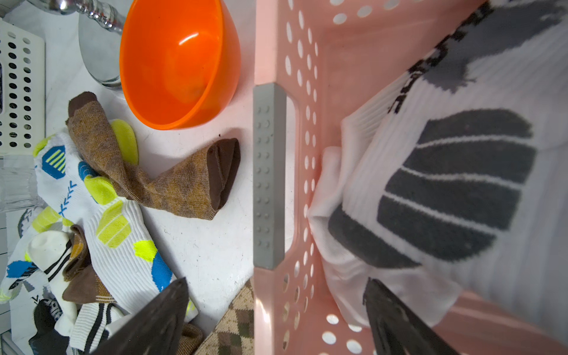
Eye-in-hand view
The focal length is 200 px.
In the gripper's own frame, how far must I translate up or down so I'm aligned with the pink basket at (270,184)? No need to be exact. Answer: Up: 4 centimeters.
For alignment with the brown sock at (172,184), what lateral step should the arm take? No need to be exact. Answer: Left: 10 centimeters.
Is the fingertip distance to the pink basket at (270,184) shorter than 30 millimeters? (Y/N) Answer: N.
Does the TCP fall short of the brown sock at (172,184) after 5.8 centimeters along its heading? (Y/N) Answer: Y.
